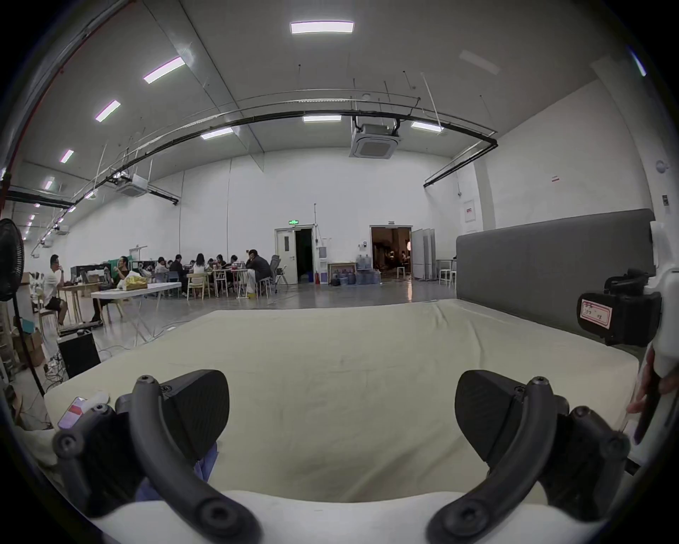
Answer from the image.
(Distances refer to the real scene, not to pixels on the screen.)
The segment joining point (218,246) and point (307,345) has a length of 680.3 centimeters.
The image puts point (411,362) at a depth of 64.4 centimeters.
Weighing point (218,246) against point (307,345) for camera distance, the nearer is point (307,345).
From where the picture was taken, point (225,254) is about 629.1 centimeters away.
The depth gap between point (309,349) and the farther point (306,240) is 641.4 centimeters.
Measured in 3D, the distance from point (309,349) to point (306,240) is 667.3 centimeters.
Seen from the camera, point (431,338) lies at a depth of 82.3 centimeters.
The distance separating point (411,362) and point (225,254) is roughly 712.8 centimeters.
